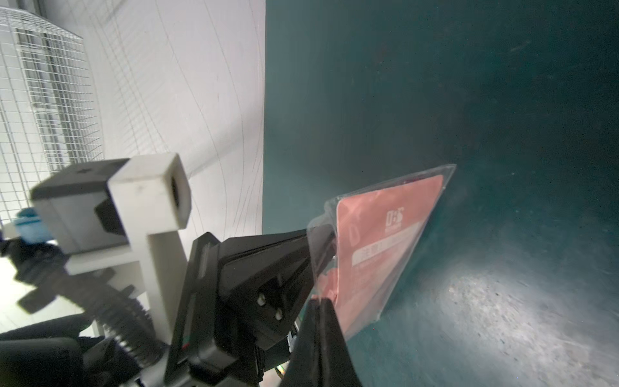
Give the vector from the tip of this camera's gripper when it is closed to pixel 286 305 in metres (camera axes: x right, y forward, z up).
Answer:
(-0.022, 0.052, -0.021)

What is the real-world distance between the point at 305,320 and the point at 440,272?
12.6cm

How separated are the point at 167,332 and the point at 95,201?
7.2 centimetres

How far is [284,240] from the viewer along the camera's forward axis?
0.14 meters

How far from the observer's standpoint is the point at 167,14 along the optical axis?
432 millimetres

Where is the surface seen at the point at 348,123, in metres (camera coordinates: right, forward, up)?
(0.041, 0.244, 0.072)

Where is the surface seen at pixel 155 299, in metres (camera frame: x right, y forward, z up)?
(-0.076, 0.105, -0.049)

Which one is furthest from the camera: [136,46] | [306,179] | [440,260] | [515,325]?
[136,46]

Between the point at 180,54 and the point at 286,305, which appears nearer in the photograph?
the point at 286,305

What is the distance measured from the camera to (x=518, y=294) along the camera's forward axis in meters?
0.12

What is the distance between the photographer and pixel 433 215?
162 millimetres

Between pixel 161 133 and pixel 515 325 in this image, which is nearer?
pixel 515 325

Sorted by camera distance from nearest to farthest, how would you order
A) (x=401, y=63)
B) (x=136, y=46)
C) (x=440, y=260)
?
1. (x=440, y=260)
2. (x=401, y=63)
3. (x=136, y=46)

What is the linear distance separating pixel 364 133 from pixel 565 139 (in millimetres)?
141

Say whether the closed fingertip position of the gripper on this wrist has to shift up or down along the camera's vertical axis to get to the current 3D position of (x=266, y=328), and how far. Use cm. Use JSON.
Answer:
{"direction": "down", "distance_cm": 2.9}

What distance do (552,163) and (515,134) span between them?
2.1cm

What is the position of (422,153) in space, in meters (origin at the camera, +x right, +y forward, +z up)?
(0.085, 0.166, 0.027)

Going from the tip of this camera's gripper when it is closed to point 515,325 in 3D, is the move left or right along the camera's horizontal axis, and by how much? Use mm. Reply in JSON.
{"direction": "right", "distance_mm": 110}

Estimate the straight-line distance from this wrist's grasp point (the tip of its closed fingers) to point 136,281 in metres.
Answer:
0.09

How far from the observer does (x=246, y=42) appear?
0.50 meters

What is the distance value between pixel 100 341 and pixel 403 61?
26.7 centimetres

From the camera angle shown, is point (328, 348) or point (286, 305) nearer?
point (328, 348)

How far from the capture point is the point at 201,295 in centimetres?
12.0

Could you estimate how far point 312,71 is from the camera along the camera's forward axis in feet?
1.02

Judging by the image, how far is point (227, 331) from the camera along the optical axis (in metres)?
0.11

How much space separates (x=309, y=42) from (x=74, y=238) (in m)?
0.33

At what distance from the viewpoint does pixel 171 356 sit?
4.33 inches
